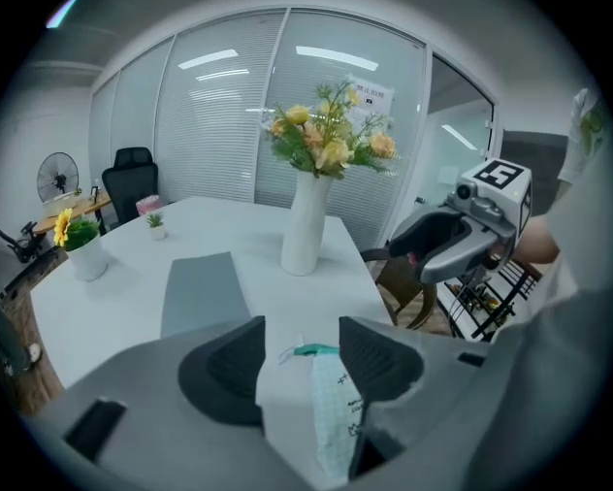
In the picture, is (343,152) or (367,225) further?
(367,225)

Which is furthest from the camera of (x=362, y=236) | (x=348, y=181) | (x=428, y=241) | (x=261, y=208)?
(x=362, y=236)

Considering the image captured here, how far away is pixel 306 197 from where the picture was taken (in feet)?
0.884

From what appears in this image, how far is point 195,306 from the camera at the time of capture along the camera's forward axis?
20.2 cm

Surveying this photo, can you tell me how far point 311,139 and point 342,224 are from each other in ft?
1.891

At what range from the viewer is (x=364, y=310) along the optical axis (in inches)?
10.89

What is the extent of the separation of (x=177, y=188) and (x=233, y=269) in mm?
1323

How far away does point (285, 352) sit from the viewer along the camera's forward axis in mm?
187

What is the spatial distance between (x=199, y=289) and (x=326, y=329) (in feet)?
0.803

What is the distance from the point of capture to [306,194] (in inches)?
10.53

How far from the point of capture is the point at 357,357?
0.234 feet

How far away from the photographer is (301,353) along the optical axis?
18.7 cm

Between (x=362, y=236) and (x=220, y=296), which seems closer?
(x=220, y=296)

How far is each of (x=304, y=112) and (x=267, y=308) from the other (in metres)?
0.328

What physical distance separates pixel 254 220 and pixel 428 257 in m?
0.607

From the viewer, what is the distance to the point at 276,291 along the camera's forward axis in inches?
11.48

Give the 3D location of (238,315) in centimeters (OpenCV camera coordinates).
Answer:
(-11.0, 11.4, 20.9)

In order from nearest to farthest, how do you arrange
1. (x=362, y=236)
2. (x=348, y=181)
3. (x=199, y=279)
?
(x=199, y=279), (x=348, y=181), (x=362, y=236)

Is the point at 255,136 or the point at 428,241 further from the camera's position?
the point at 255,136

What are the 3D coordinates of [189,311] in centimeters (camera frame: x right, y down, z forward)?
(-19.1, 11.0, 18.9)

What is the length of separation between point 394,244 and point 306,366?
0.200 metres

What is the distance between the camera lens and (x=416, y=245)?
0.152m

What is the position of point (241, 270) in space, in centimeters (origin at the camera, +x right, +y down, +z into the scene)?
(-15.3, 5.9, 32.8)
